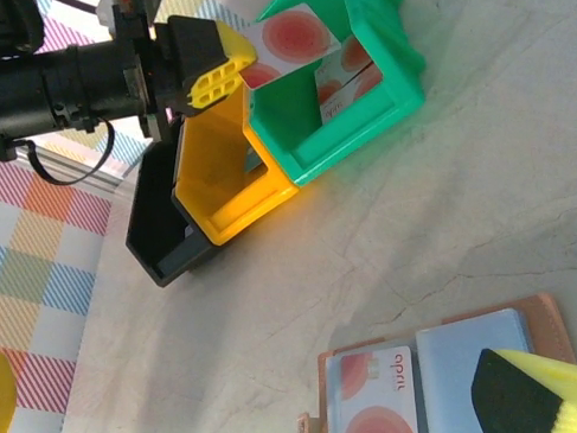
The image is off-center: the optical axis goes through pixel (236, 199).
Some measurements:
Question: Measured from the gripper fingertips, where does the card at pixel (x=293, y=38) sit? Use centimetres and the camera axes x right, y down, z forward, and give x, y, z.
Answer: 4.4, -16.2, 27.4

